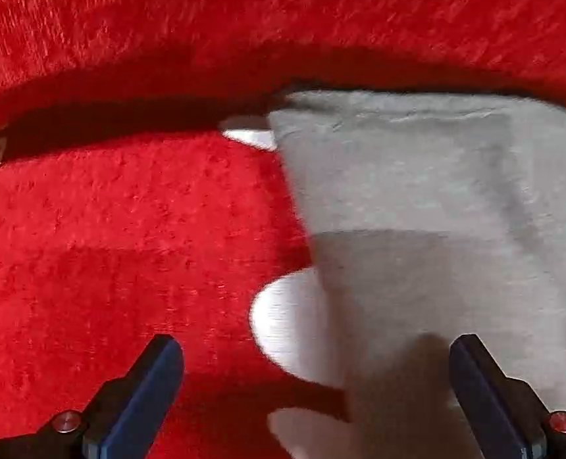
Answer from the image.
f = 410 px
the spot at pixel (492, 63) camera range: 14.1 cm
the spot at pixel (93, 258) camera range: 20.0 cm
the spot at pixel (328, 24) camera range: 13.2 cm
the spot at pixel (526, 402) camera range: 7.9 cm
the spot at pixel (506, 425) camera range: 7.6 cm
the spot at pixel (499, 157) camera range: 17.5 cm
